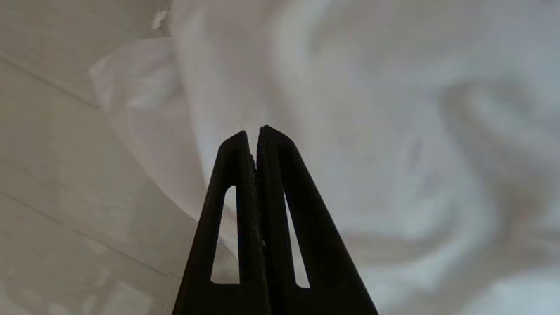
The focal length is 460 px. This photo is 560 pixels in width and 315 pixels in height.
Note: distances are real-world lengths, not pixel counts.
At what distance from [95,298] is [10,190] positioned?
0.220 meters

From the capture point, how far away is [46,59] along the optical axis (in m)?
0.633

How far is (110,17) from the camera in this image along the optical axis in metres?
0.629

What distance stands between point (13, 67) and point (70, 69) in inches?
3.33

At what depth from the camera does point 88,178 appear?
67.2cm

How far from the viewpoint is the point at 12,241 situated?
0.676m

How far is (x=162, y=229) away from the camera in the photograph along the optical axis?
0.697m

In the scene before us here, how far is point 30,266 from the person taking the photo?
0.688 metres

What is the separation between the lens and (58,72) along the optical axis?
0.638m

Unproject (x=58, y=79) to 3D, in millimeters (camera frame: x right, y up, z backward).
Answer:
(-327, 117, -640)

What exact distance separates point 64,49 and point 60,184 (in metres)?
0.204

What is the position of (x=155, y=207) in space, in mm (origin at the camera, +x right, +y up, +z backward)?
(-193, -76, -689)

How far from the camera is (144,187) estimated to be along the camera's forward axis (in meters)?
0.682

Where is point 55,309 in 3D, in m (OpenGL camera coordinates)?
(-0.368, -0.250, -0.706)

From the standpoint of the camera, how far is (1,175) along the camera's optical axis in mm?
655
